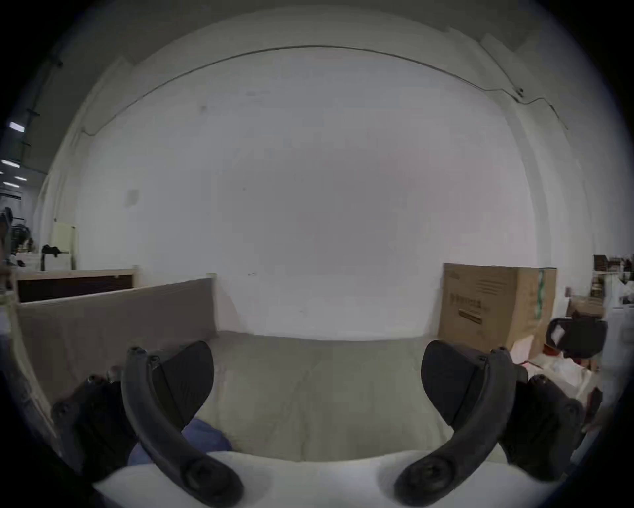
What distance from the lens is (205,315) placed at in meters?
0.951

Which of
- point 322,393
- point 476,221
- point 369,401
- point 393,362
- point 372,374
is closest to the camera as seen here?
point 369,401

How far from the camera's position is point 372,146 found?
3.665ft

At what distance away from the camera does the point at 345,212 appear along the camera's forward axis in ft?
3.664

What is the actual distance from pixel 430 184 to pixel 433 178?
0.197 ft

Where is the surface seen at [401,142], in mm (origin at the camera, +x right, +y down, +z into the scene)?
(600, -803, 1107)

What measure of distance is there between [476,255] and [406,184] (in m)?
0.741

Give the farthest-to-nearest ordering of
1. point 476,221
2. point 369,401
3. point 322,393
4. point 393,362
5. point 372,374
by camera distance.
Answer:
1. point 476,221
2. point 393,362
3. point 372,374
4. point 322,393
5. point 369,401

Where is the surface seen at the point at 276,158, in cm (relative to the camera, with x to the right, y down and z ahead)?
(-27.6, -64.7, 114.0)

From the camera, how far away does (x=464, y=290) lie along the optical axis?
868 mm

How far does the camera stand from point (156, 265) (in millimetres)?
1154

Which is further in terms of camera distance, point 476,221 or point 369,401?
point 476,221

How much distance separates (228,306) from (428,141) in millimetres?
1862

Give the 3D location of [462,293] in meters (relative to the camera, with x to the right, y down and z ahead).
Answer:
(0.857, 0.231, 0.882)

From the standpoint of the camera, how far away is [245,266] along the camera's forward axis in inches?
44.44

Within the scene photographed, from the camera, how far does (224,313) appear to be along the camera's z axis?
112.4 centimetres

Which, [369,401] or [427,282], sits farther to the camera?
[427,282]

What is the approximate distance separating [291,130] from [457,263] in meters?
1.489

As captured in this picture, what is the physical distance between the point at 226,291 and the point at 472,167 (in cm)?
206.5

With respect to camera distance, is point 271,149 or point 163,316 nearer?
point 163,316

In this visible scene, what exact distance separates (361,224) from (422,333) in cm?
84.0

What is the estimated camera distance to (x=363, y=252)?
110.8 centimetres

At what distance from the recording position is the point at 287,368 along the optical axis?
737mm
